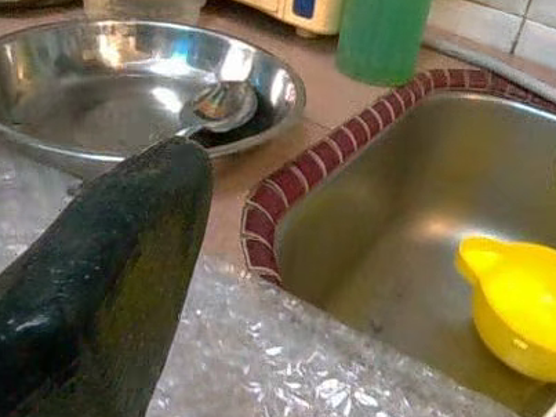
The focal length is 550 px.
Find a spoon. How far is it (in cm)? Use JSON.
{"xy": [224, 107], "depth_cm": 29.6}
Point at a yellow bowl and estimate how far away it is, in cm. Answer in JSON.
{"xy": [535, 311], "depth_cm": 39.1}
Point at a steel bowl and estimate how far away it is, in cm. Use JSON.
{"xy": [82, 93], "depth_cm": 29.8}
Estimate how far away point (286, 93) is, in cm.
29.5
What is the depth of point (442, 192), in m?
0.46
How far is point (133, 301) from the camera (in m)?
0.07
